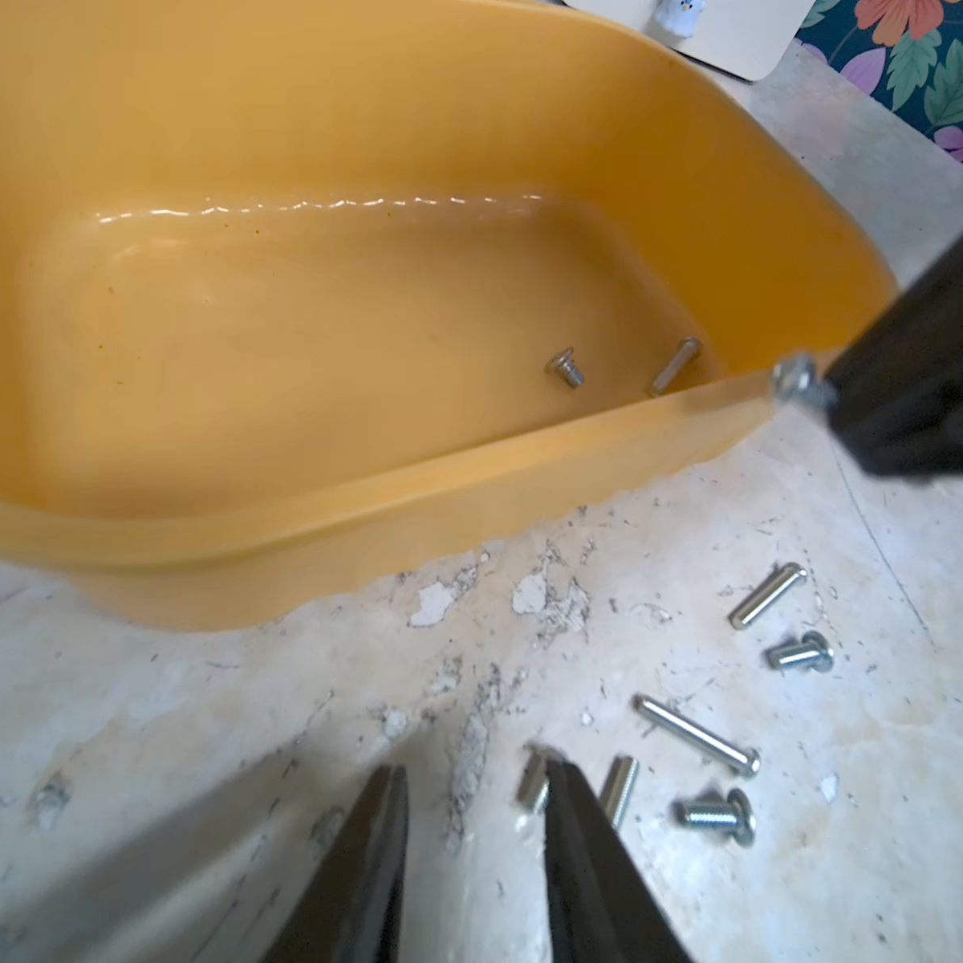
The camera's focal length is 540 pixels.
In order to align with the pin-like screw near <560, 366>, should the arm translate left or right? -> right
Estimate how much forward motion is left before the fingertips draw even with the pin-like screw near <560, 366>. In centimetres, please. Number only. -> 12.4
